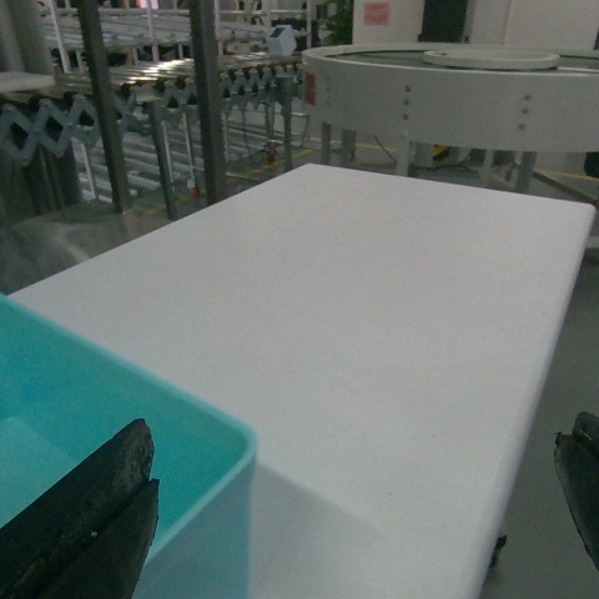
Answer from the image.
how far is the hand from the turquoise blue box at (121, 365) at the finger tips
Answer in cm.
16.2
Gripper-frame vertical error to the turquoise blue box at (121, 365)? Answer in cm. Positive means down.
6.7
